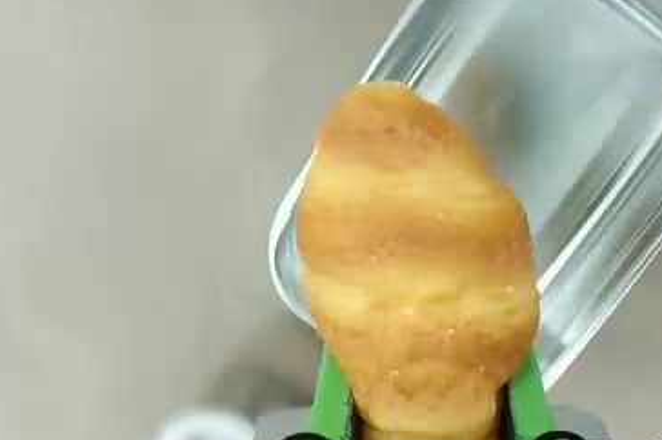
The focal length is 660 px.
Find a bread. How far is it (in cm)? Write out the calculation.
Pixel: (413, 237)
Edge pixels: (317, 320), (534, 287)
Size in the image = √((534 − 317)² + (320 − 287)²) = 219 px
Actual size ≈ 4.1 cm
Distance = focal length × actual size / size in the image = 660 × 4.1 / 219 = 12.4 cm
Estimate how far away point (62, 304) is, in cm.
33.0
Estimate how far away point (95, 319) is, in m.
0.331
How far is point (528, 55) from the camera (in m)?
0.272
